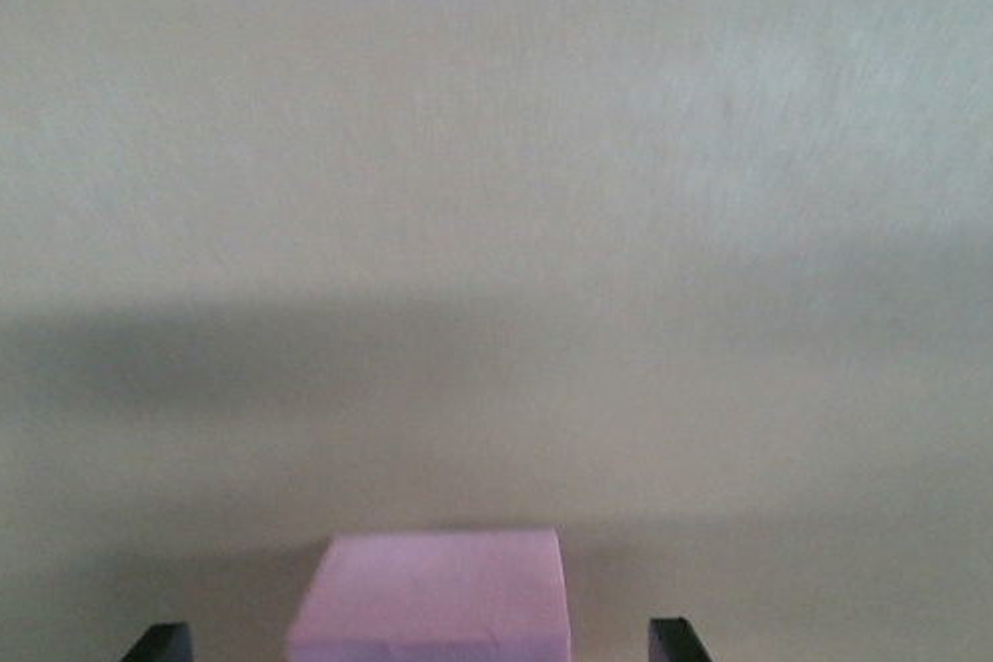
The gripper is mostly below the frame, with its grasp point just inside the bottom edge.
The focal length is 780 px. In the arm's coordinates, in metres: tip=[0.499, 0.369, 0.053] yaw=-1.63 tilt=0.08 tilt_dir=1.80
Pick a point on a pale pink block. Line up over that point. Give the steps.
Pale pink block: pixel (427, 639)
Spot straight below the gripper: (423, 632)
Gap right in the image ≈ 0.001 m
Gap up in the image ≈ 0.001 m
Image right, in the arm's axes = (cos(yaw), sin(yaw)) = (cos(-1.63), sin(-1.63)) = (-0.059, -0.998)
Image up, in the arm's axes = (-sin(yaw), cos(yaw)) = (0.998, -0.059)
Move = gap right × image right + gap up × image up = 0.001 × (-0.059, -0.998) + 0.001 × (0.998, -0.059) = (0.001, -0.001) m
Goal = tip + move = (0.499, 0.369) + (0.001, -0.001) = (0.500, 0.368) m
Length of the move = √(0.001² + (-0.001)²) = 0.001 m
Lined up before moving (within 0.02 m)? 0.001 < 0.02, so yes
